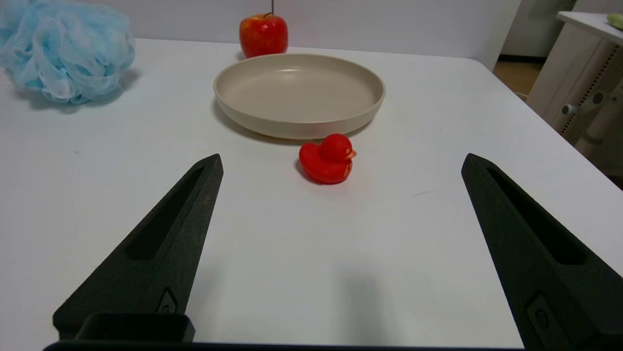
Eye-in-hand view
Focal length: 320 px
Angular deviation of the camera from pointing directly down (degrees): 51
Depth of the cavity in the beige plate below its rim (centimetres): 2.6
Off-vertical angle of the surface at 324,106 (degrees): 89
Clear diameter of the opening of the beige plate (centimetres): 20.2
